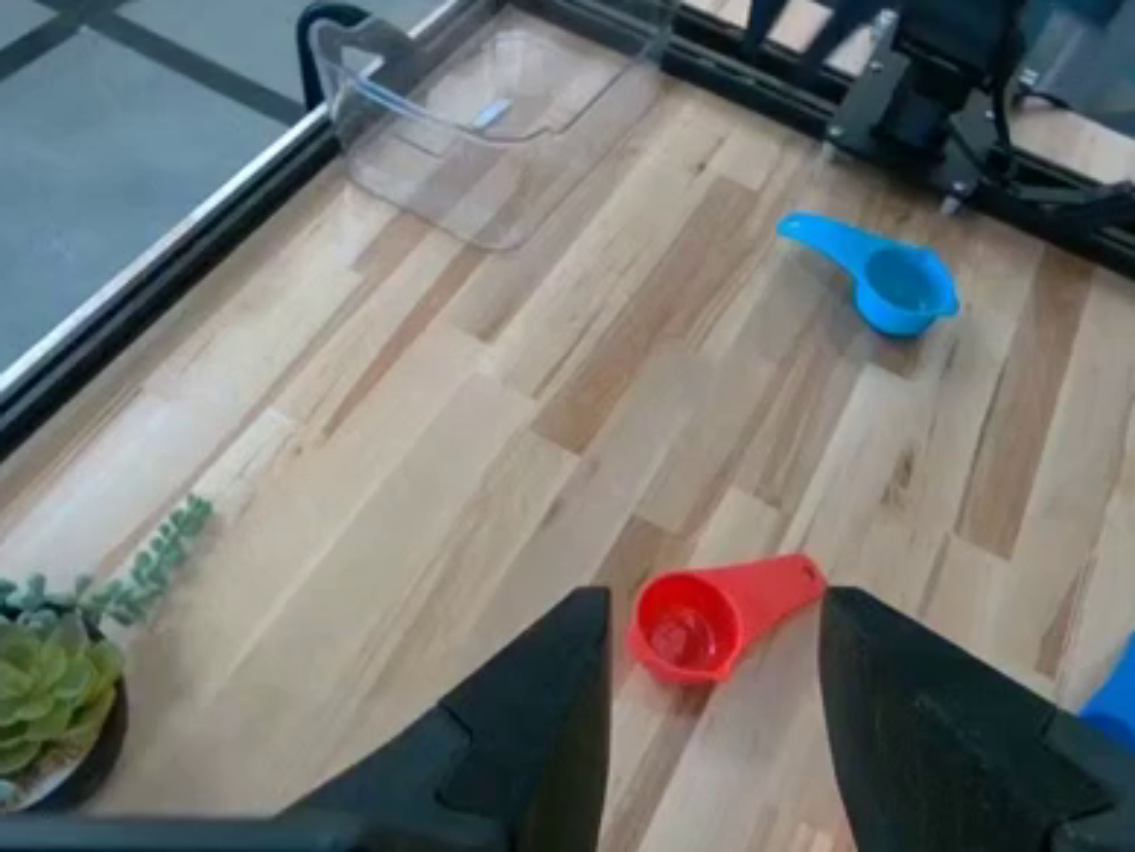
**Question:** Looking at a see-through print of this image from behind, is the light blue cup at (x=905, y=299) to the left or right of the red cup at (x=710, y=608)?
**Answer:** left

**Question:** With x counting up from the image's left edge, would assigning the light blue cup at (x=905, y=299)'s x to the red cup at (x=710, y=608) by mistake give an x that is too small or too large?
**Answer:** too large

